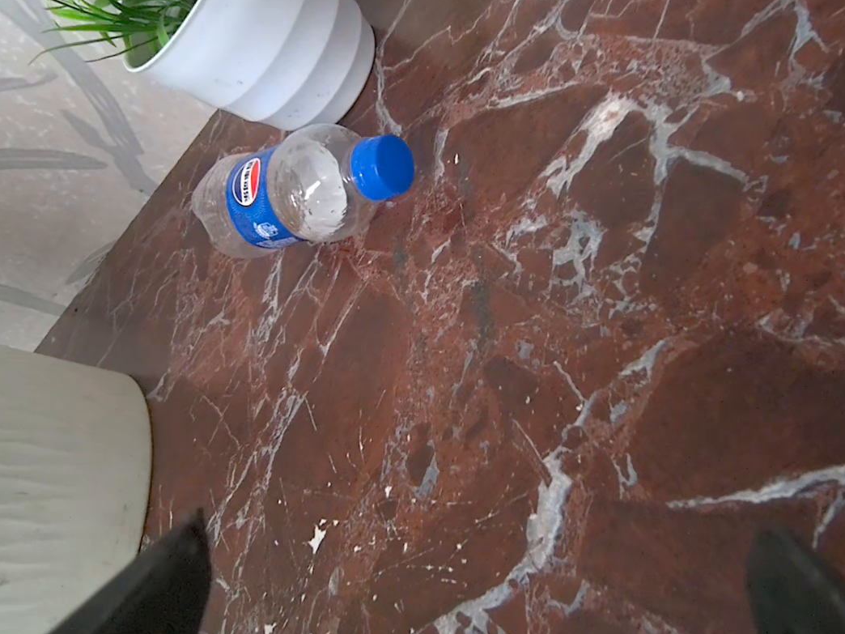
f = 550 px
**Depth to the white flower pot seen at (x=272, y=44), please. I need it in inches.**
Approximately 12.3 inches.

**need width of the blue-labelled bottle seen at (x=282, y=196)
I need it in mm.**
About 56 millimeters across.

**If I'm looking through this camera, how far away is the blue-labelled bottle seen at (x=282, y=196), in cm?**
29.3 centimeters from the camera.

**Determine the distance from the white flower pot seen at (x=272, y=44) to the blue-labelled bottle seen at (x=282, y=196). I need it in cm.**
My estimate is 8.6 centimeters.

